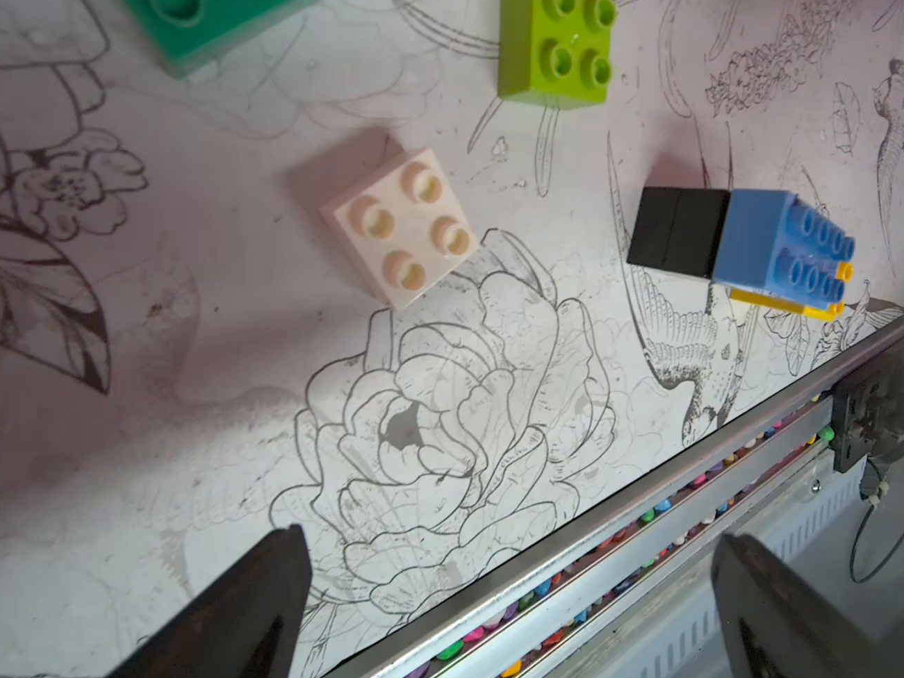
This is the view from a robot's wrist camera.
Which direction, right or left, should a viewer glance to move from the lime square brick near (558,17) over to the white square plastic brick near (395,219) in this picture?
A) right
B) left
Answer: B)
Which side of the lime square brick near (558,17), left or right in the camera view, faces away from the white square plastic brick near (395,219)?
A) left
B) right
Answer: B)
